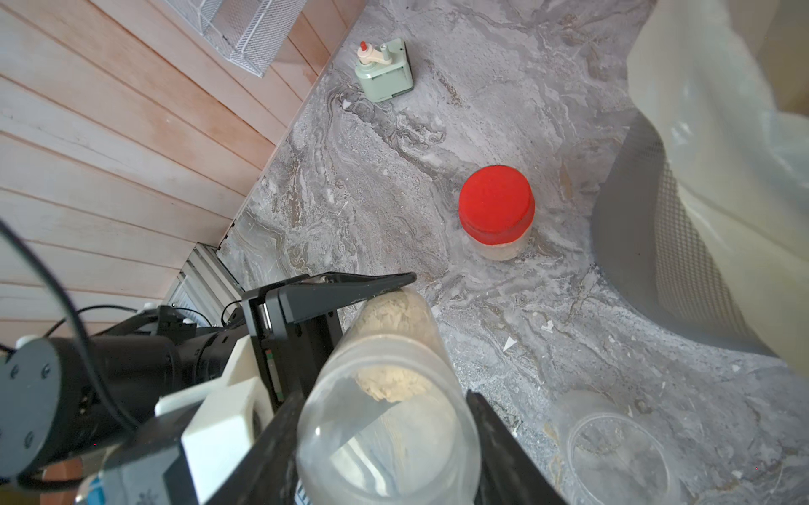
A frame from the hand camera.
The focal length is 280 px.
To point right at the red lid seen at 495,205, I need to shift 3.9 inches right and 0.1 inches up.
